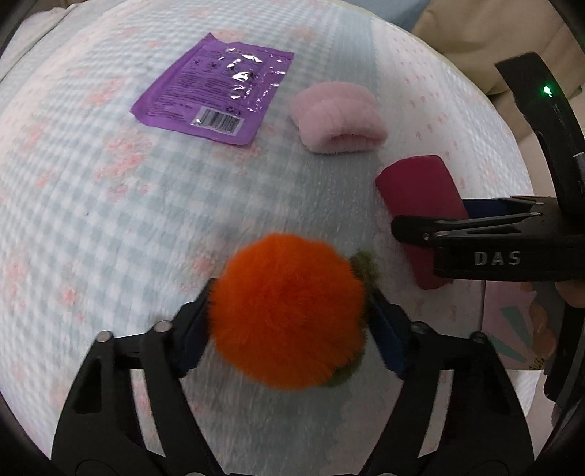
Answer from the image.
- the point at (x=172, y=268) camera distance (cm): 10
- distance from camera to the purple sachet @ (x=216, y=91) (cm): 14
- range the checked bedspread @ (x=110, y=226) to the orange pom-pom @ (x=287, y=311) (cm): 11
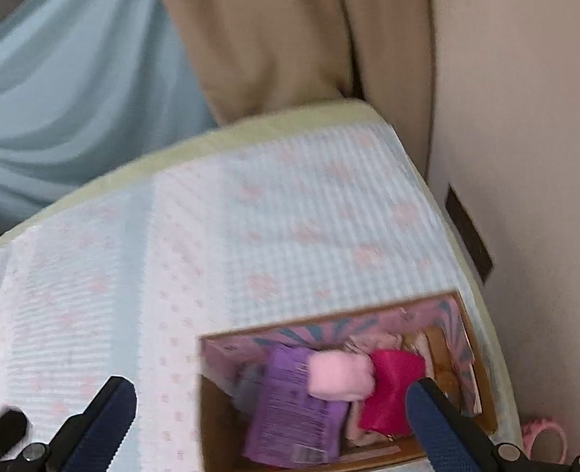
- the blue sheet @ (x=52, y=82) camera distance (cm): 73
- distance from camera to the magenta cloth @ (x=393, y=391) (cm): 31
- range the pale pink soft roll @ (x=339, y=375) to the point at (x=360, y=69) (cm): 68
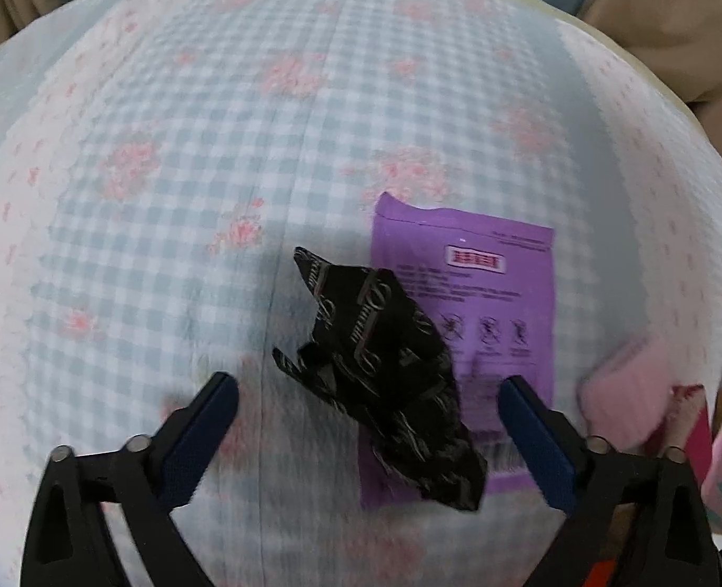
- the point at (x=342, y=109) camera distance (cm): 17
- distance from camera to the point at (x=228, y=79) (cm): 18
- range the point at (x=228, y=79) to the bed cover @ (x=212, y=175) (cm): 9
